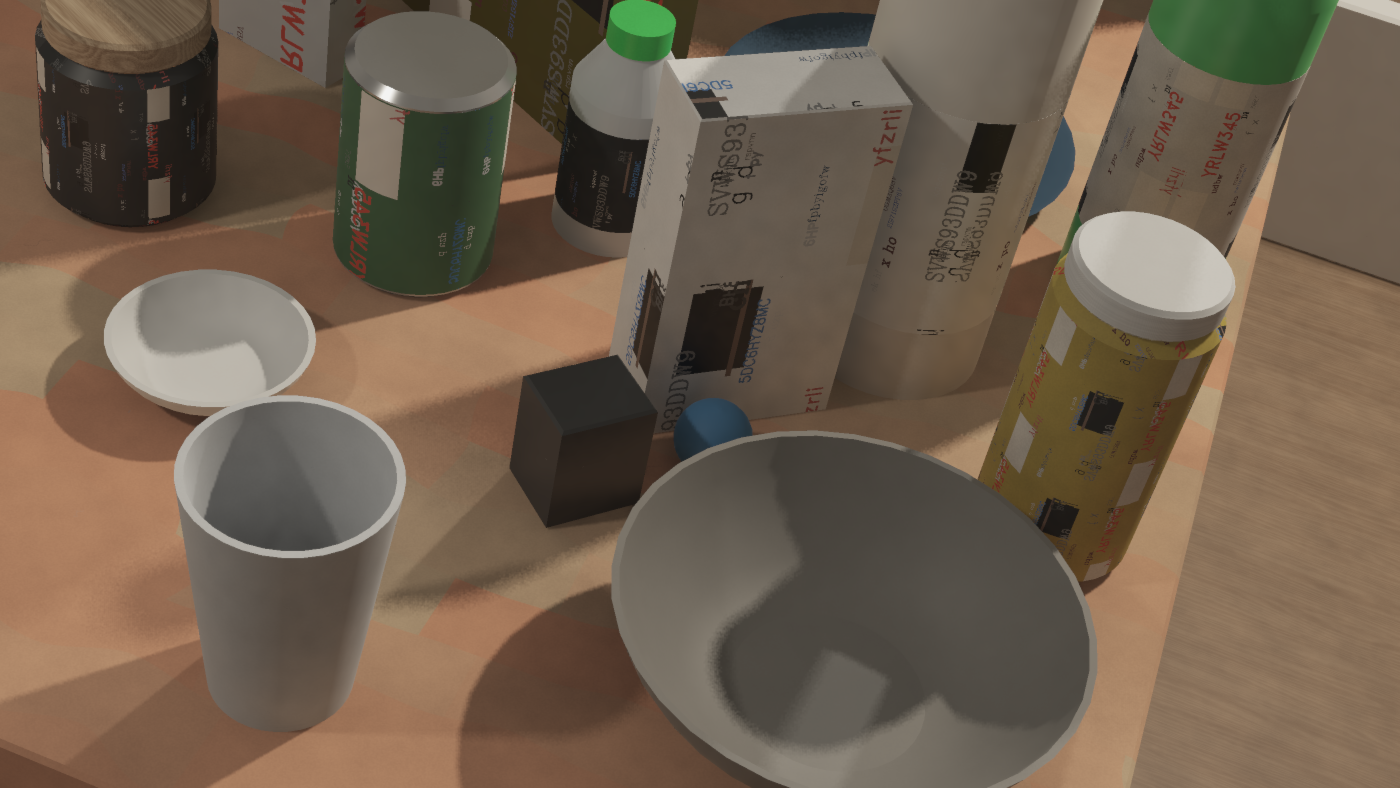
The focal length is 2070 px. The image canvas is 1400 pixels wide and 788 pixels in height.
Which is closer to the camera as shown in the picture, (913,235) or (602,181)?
(913,235)

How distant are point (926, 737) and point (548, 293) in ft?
0.947

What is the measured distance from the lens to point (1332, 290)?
2.206 meters

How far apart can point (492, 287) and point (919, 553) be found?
0.245m

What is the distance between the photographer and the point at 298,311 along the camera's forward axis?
2.915 feet

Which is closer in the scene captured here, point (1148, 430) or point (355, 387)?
point (1148, 430)

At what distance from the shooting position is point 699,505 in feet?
2.690

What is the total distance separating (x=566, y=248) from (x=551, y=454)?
18.5 cm

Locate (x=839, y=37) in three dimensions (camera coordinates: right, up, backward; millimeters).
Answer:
(77, 197, -1141)

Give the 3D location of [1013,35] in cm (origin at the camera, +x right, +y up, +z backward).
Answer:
(12.3, 14.1, -81.4)

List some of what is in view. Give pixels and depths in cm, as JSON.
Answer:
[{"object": "can", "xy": [421, 152], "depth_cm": 88.1}, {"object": "box", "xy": [756, 227], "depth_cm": 83.6}]

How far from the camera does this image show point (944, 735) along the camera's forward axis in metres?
0.797

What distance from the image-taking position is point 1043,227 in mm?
1064

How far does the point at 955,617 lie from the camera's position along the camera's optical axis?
83.0cm

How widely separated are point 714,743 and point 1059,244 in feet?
1.424

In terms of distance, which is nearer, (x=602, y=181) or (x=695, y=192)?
(x=695, y=192)

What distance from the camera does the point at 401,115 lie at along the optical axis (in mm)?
870

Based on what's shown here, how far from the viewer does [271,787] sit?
2.409ft
